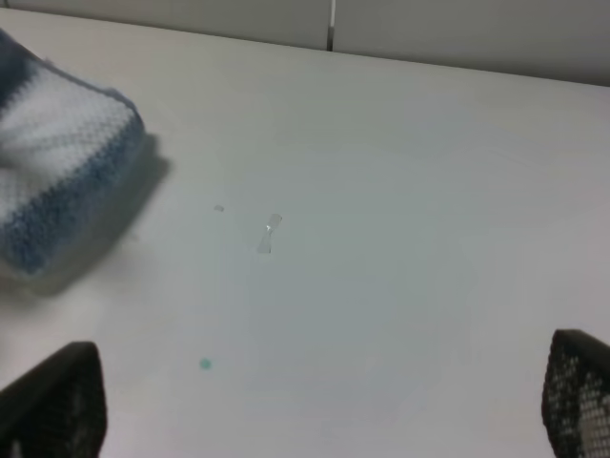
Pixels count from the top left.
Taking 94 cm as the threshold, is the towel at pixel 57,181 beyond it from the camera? no
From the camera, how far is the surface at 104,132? 45.5 cm
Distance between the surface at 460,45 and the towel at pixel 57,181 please 45.1 cm
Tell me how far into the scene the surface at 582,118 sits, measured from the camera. 60.8 cm
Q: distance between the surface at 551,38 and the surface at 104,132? 47.1 cm
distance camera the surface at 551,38 62.7 cm
